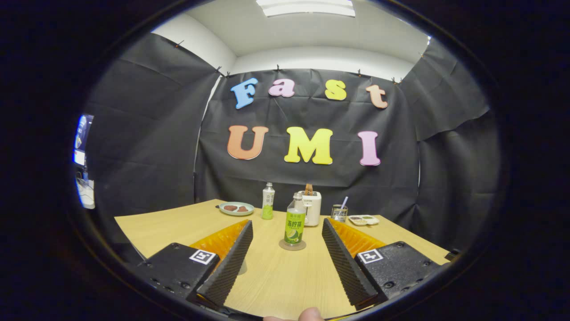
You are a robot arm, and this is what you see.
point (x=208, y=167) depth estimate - 0.980 metres.
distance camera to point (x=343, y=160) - 0.902 metres.
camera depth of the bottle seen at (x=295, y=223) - 0.392 metres.
